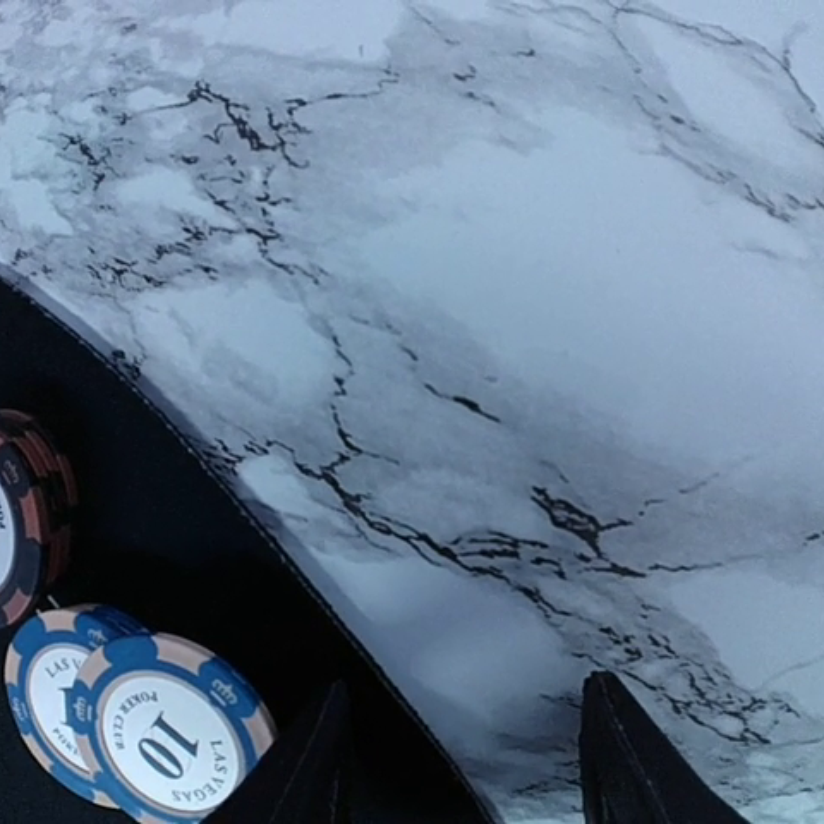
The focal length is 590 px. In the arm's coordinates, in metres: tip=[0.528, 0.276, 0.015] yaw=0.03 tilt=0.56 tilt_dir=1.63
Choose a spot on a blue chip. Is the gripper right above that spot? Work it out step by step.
Blue chip: pixel (54, 642)
Where the gripper would land: (468, 701)
Offset right in the picture: about -0.074 m
Offset up in the picture: about 0.010 m
Picture right, in the arm's axes = (cos(yaw), sin(yaw)) = (cos(0.03), sin(0.03)) = (1.000, 0.030)
Picture up, in the arm's axes = (-sin(yaw), cos(yaw)) = (-0.030, 1.000)
Move = offset right * picture right + offset up * picture up = -0.074 * (1.000, 0.030) + 0.010 * (-0.030, 1.000) = (-0.074, 0.008) m
Target = tip + move = (0.528, 0.276) + (-0.074, 0.008) = (0.454, 0.284) m
Length of the move = sqrt((-0.074)^2 + 0.008^2) = 0.074 m
Lined up (within 0.02 m)? 0.074 >= 0.02, so no
